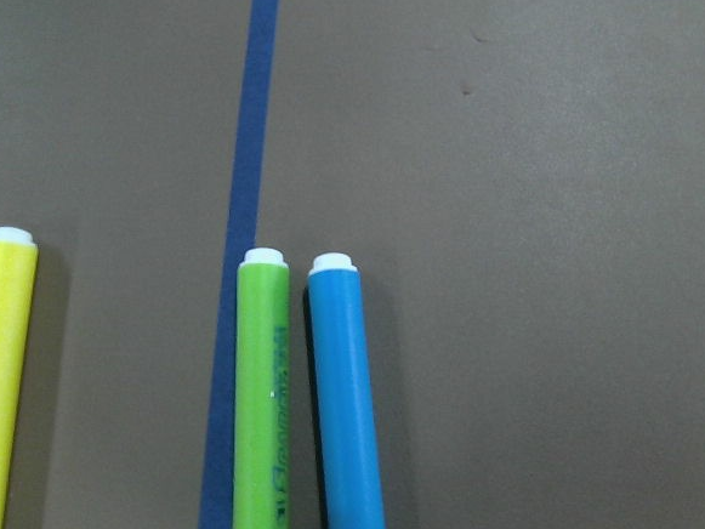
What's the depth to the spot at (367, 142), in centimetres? about 19.1 cm
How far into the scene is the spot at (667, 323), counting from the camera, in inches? about 6.6 in
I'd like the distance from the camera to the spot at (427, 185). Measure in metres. about 0.186 m
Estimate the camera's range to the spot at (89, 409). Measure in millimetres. about 178 mm
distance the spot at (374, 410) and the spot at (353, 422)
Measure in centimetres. about 1.5 cm
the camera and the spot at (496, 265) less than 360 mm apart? yes
